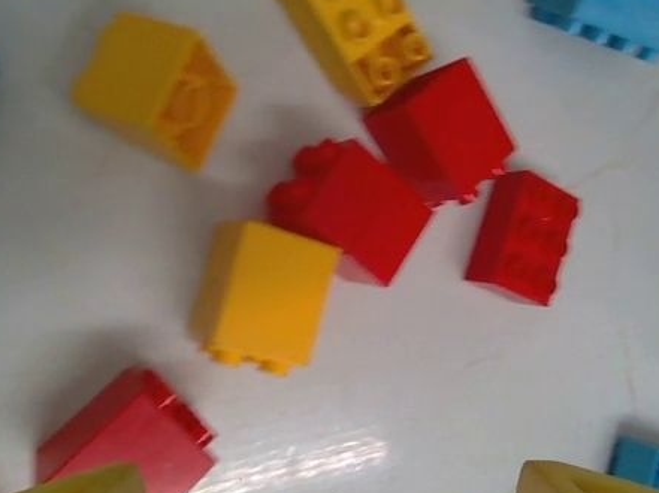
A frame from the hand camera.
[request] A cursor meant for the loose legos was placed on the red brick @ (348, 209) by mistake. Which direction, as seen in this photo, corrects it: left or right?
A. right
B. left
[reply] A. right
[request] After turning the image 90 degrees clockwise, is the loose legos above or below the yellow brick @ (263, 295)?
A. below
B. above
[reply] A. below
